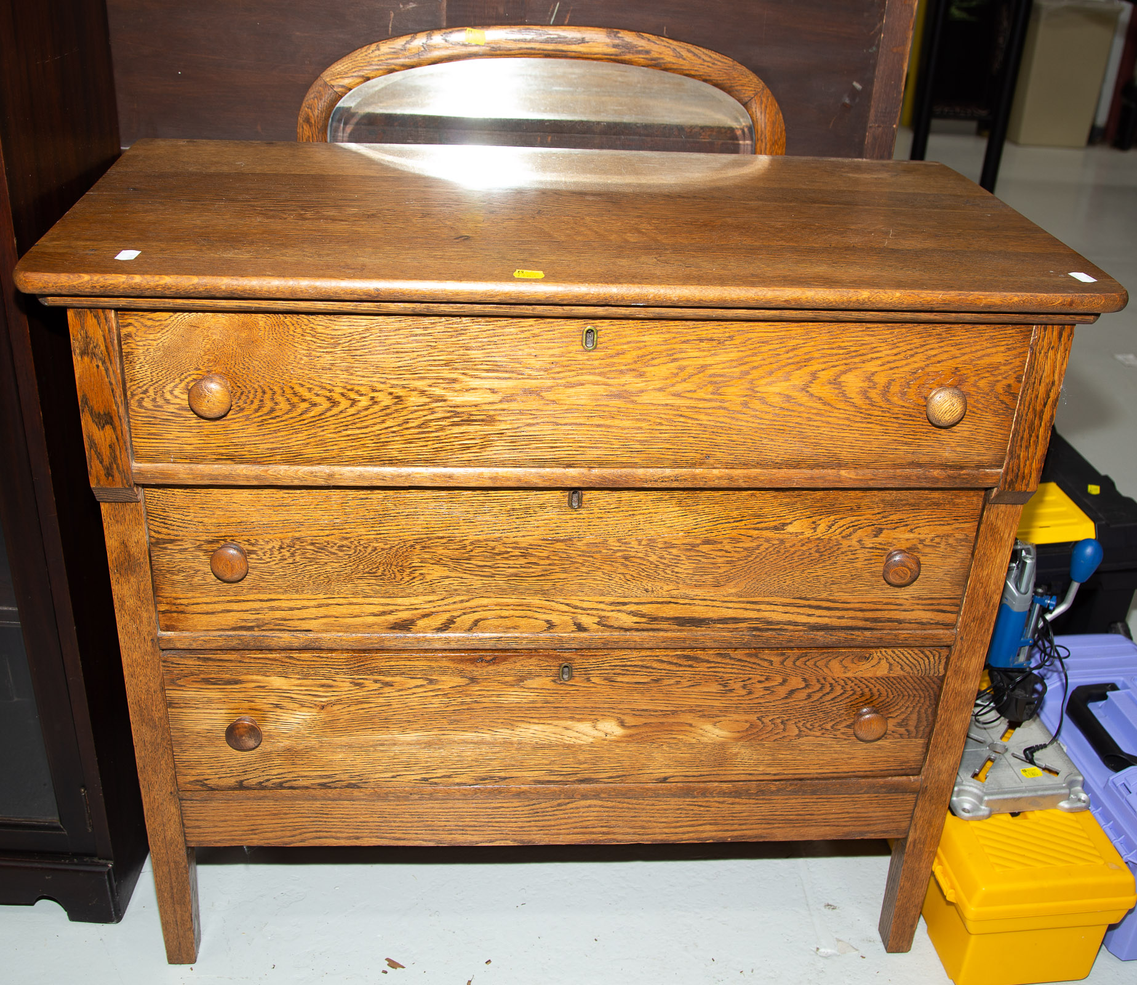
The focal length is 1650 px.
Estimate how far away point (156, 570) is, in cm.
168.9
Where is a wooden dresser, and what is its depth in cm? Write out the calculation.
Pixel: (550, 492)
Edge pixels: (97, 492), (1036, 476)
Span in pixels = √((1036 − 97)² + (492 − 476)²) = 939 px
Physical span ≈ 96.7 cm
Distance = focal length × physical span / span in pixels = 1650 × 96.7 / 939 = 169.9 cm
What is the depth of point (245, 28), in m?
1.951
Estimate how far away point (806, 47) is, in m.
2.005
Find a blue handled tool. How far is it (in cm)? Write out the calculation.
Pixel: (1032, 603)
Edge pixels: (987, 664), (1087, 537)
Span in pixels = √((1087 − 987)² + (664 − 537)²) = 162 px
Physical span ≈ 20.1 cm
Distance = focal length × physical span / span in pixels = 1650 × 20.1 / 162 = 204.7 cm
